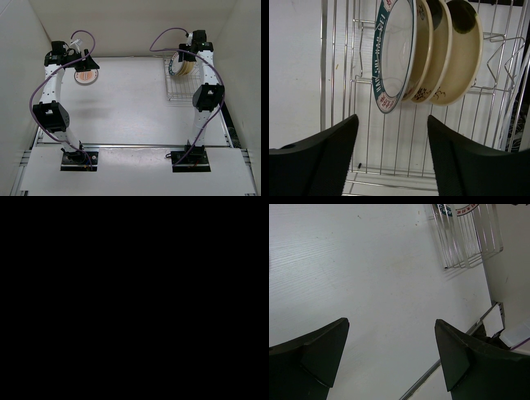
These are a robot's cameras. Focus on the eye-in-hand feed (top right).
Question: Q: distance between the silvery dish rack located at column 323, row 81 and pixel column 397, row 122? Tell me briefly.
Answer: The distance is about 17.7 centimeters.

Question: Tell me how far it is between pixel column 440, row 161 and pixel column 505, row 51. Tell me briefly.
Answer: Estimated: 31.6 centimeters.

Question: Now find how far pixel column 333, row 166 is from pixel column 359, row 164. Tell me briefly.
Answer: Approximately 29.4 centimeters.

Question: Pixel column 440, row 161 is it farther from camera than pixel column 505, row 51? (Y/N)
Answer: N

